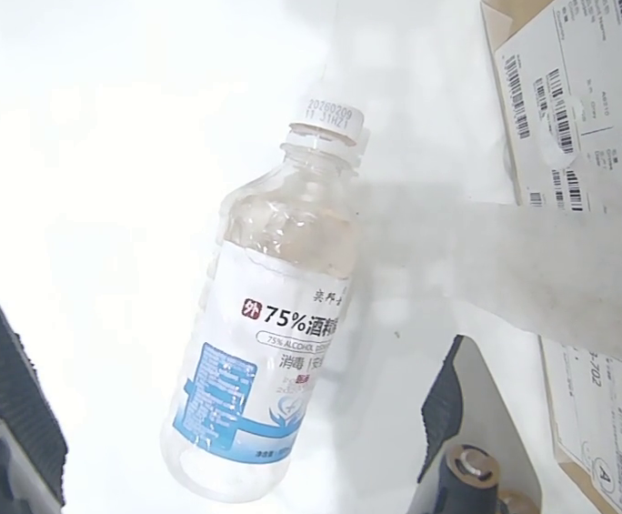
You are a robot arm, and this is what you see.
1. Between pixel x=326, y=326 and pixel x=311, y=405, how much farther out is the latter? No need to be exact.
6 cm.
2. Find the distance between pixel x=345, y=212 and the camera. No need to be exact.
18 cm.
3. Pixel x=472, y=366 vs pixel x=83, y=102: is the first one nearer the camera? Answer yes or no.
Yes.
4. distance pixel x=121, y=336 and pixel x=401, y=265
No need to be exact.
16 cm.
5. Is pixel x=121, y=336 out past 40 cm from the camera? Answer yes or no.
No.
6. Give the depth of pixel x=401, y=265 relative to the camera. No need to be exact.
23 cm.
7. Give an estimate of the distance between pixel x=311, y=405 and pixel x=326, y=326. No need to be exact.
8 cm.
